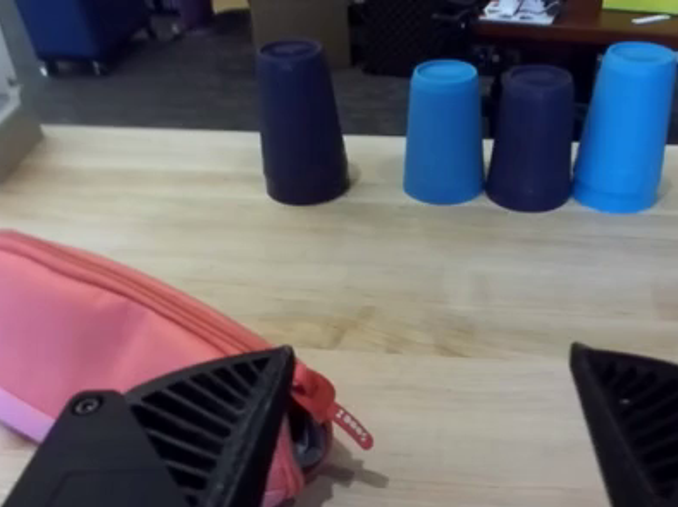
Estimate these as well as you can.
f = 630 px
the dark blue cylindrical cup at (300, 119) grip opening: 63 millimetres
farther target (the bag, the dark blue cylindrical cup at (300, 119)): the dark blue cylindrical cup
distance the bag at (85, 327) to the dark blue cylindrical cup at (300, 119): 256 millimetres
